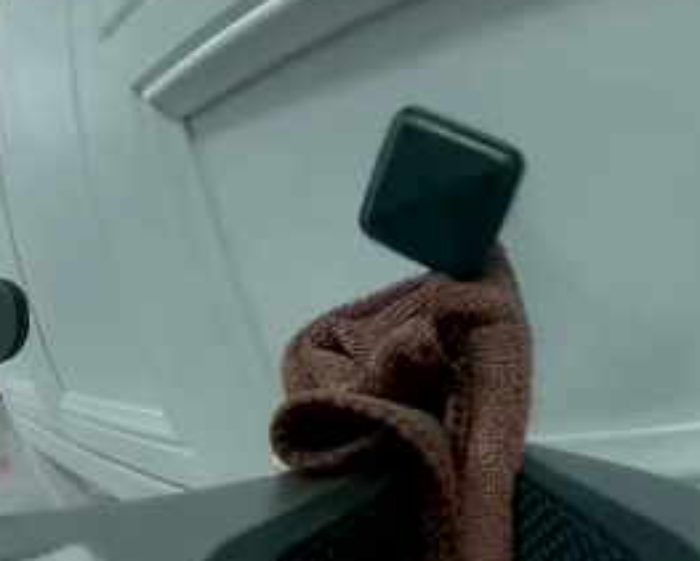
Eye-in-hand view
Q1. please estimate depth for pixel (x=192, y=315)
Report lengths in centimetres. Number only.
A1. 16.4

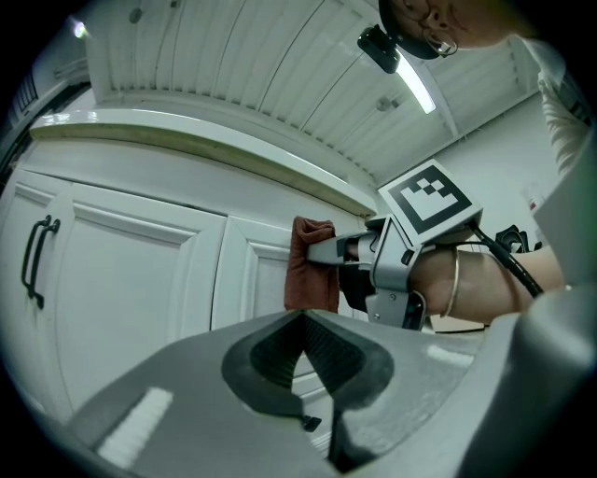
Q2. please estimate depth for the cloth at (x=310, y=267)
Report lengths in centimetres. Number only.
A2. 19.0

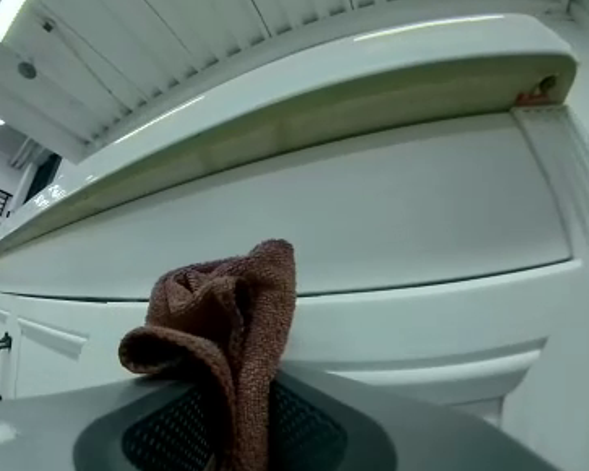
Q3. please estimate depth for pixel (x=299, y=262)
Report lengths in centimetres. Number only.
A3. 13.2

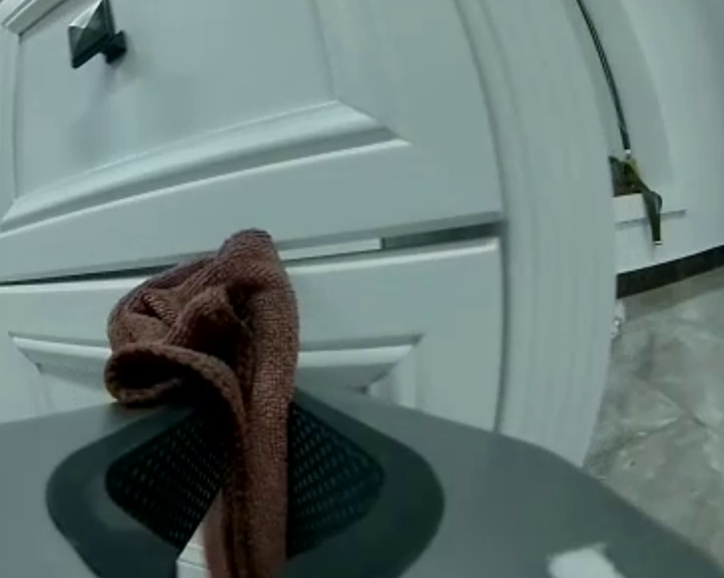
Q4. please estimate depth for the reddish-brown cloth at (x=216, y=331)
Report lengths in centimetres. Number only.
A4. 8.6

